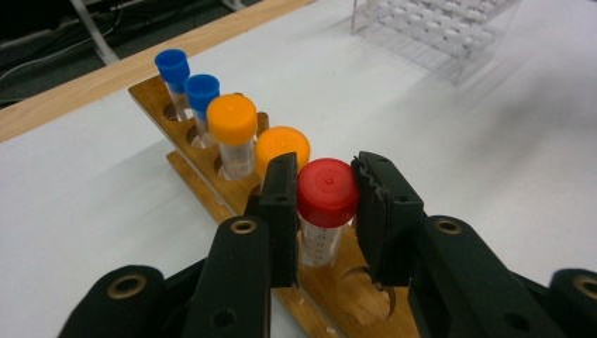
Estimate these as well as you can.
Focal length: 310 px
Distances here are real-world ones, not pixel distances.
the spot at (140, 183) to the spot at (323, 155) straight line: 16 cm
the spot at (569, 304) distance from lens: 5 cm
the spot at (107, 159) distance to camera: 28 cm
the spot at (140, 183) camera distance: 26 cm
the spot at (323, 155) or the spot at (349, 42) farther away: the spot at (349, 42)
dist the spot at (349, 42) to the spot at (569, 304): 38 cm
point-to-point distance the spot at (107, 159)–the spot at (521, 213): 35 cm
